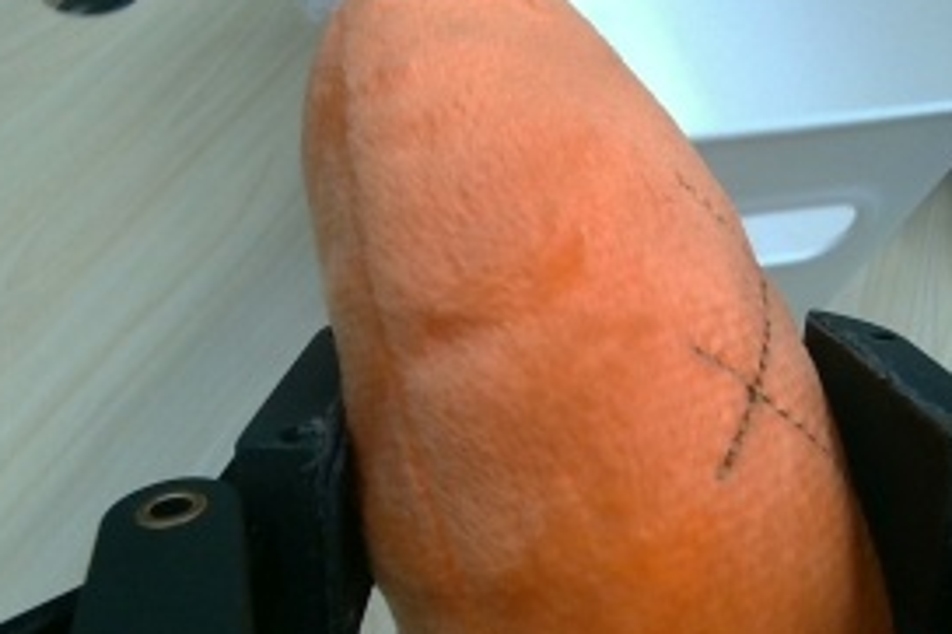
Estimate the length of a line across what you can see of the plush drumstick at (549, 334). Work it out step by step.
Physical span ≈ 4.5 cm
Edges: (348, 402), (756, 266)
Span in pixels = √((756 − 348)² + (402 − 266)²) = 430 px
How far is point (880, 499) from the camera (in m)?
0.080
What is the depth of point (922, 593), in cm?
7.4
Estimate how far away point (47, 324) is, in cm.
28.4
